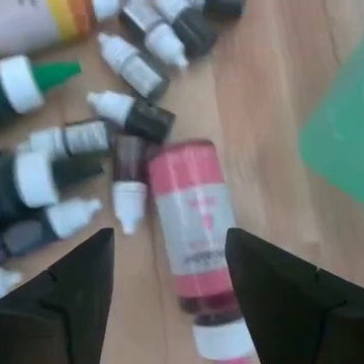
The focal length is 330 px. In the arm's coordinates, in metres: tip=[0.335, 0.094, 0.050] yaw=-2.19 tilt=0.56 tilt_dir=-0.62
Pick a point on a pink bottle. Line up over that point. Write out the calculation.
Pink bottle: at (191, 227)
Spot straight below the gripper: (162, 242)
Error right in the image ≈ 0.012 m
Error up in the image ≈ 0.006 m
Image right, in the arm's axes = (cos(yaw), sin(yaw)) = (cos(-2.19), sin(-2.19)) = (-0.580, -0.814)
Image up, in the arm's axes = (-sin(yaw), cos(yaw)) = (0.814, -0.580)
Move = error right * image right + error up * image up = 0.012 * (-0.580, -0.814) + 0.006 * (0.814, -0.580) = (-0.002, -0.013) m
New position = tip + move = (0.335, 0.094) + (-0.002, -0.013) = (0.333, 0.081) m
Length of the move = sqrt((-0.002)^2 + (-0.013)^2) = 0.013 m
Lined up to begin with (within 0.02 m)? 0.013 < 0.02, so yes
